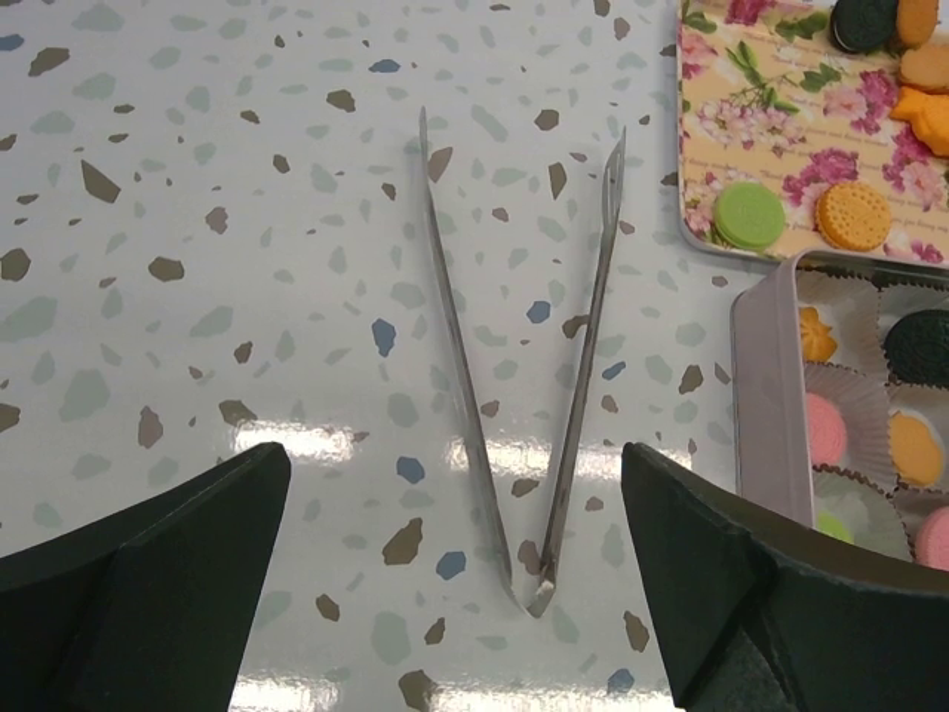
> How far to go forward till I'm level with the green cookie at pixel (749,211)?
Around 8.9 inches forward.
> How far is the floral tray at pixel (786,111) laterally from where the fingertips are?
8.6 inches right or so.
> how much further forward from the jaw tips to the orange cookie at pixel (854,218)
About 8.8 inches, forward only.
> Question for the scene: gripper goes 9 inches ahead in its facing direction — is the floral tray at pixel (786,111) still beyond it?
Yes
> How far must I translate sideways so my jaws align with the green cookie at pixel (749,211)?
Approximately 6.9 inches right.
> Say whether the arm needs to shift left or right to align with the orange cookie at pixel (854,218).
The answer is right.
